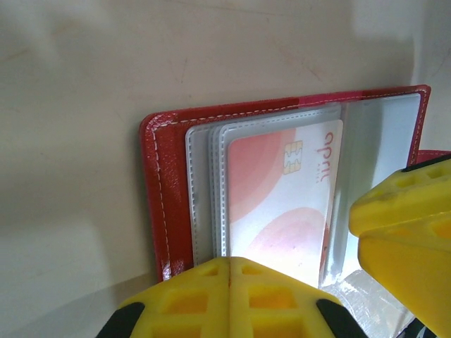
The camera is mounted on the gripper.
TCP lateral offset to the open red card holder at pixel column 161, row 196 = Left 19 mm.
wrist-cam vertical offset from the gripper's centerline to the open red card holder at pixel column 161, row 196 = Up 32 mm.
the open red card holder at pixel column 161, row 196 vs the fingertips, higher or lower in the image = Higher.
